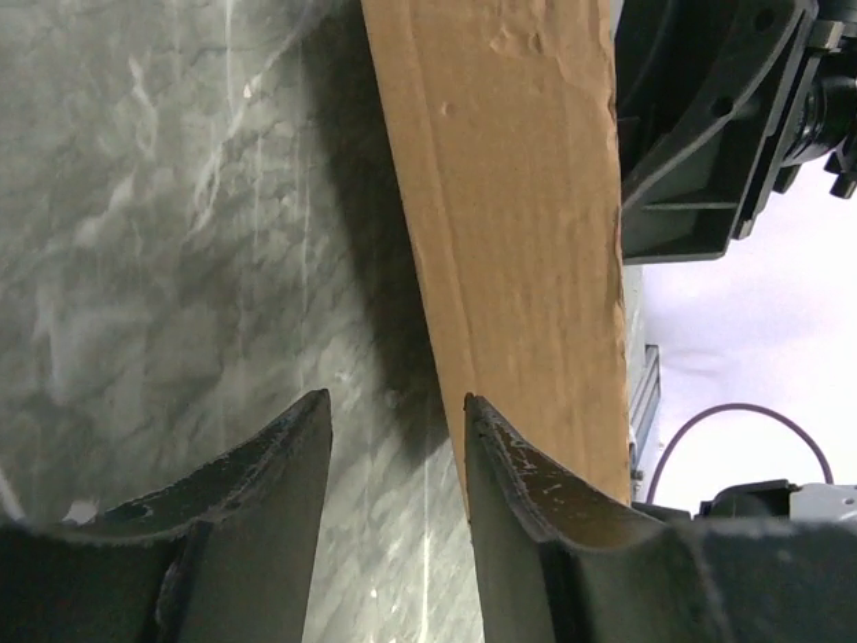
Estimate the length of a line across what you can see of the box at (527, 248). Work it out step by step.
Actual size: about 6.0 cm
Edge pixels: (413, 255), (619, 244)
Size in the image = sqrt((619 - 413)^2 + (255 - 244)^2) = 206 px
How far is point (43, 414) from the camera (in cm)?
10.9
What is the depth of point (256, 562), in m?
0.08
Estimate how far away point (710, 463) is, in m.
0.75
